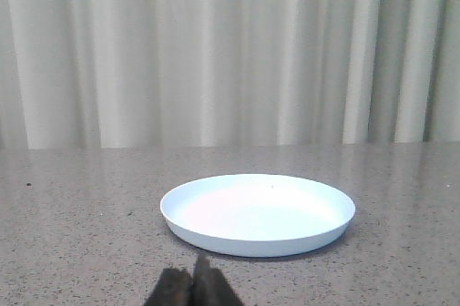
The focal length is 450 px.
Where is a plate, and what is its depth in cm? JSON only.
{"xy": [256, 214], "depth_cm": 45.8}
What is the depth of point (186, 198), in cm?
47.8
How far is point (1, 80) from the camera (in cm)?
75.8
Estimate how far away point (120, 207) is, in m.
0.490
